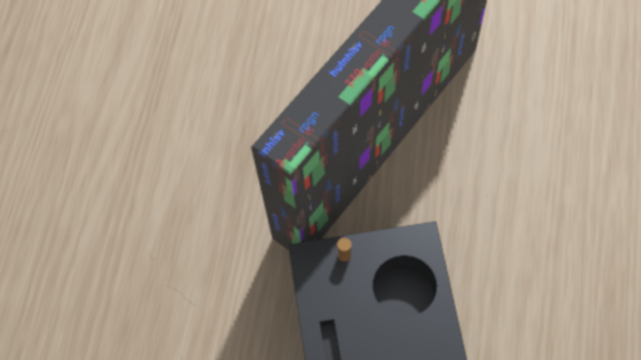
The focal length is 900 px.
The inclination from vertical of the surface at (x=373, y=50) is 90 degrees.
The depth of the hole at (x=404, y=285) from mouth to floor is 2 centimeters.
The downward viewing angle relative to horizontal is 65 degrees.
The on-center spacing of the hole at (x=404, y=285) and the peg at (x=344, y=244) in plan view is 4 centimeters.
